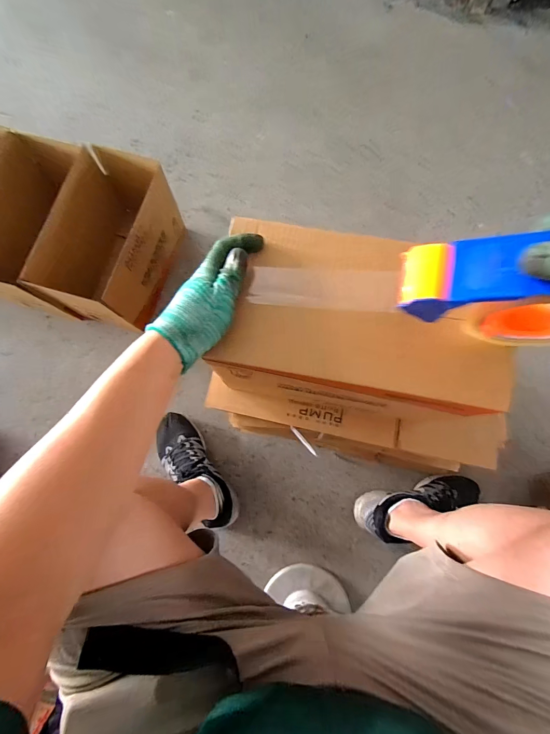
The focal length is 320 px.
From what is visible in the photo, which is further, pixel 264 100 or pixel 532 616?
pixel 264 100

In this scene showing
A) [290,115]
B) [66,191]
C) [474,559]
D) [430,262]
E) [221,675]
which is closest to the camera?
[430,262]

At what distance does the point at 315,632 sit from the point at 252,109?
50.65 inches

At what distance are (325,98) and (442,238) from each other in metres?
0.589

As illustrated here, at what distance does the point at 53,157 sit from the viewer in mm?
725

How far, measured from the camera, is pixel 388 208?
92.7cm

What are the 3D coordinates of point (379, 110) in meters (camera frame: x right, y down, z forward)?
(0.325, -0.803, 1.005)

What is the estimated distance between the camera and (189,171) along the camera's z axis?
37.43 inches

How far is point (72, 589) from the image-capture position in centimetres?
24.4

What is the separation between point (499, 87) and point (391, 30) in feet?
1.325

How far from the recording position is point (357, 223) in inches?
36.01

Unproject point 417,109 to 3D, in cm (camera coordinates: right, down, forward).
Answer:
(44.5, -80.1, 100.0)

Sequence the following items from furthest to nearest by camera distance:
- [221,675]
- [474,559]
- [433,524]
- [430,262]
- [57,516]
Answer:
[433,524], [474,559], [221,675], [430,262], [57,516]

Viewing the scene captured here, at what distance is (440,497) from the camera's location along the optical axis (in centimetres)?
70.8

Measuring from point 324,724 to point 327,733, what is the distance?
0.012m

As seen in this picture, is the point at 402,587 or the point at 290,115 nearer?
the point at 402,587

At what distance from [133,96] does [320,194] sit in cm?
68.8

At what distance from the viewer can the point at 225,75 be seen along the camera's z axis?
1017 mm

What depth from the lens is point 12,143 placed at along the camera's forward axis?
2.347 feet

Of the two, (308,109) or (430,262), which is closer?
(430,262)

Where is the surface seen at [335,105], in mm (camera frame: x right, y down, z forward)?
(192, -825, 1013)

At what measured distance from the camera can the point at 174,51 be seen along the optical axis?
1.038 metres

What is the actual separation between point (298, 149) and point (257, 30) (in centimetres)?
45.2
